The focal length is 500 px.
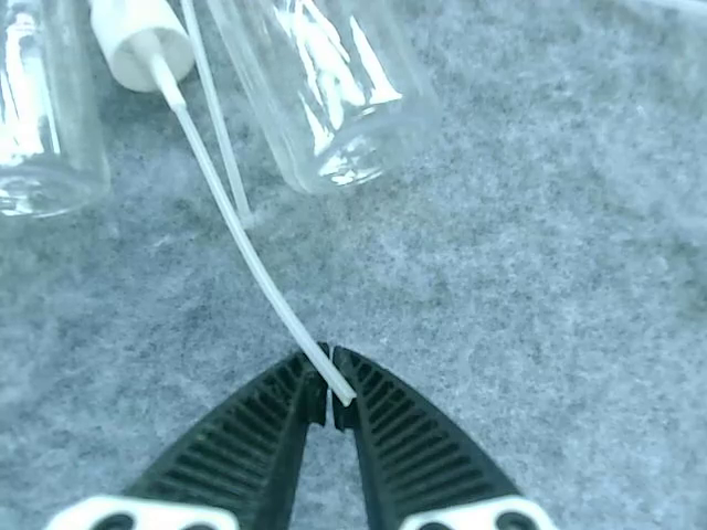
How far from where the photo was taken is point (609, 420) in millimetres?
131

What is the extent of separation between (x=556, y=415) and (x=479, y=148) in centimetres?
7.6

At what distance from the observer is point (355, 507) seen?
130 millimetres

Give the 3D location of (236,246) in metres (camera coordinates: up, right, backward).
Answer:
(0.005, -0.037, -0.141)

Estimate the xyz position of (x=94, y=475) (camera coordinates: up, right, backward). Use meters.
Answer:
(-0.056, -0.072, -0.133)

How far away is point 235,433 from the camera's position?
0.096m

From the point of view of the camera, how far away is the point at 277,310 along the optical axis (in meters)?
0.136

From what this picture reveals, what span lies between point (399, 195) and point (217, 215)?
53 mm

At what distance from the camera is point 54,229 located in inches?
5.68

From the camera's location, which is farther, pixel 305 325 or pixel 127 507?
pixel 305 325

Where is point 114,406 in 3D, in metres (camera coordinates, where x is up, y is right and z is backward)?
(-0.038, -0.068, -0.136)

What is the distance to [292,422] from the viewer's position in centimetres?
10.2

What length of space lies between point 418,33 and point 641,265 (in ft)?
0.302

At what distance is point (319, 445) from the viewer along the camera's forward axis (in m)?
0.132

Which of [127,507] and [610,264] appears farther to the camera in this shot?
[610,264]

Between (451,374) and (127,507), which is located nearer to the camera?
(127,507)

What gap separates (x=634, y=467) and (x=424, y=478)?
0.245 feet

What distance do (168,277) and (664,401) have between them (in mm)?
138

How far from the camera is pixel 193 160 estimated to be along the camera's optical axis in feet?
0.477

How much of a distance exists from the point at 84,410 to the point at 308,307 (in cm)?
6.7

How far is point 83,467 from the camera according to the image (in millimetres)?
134
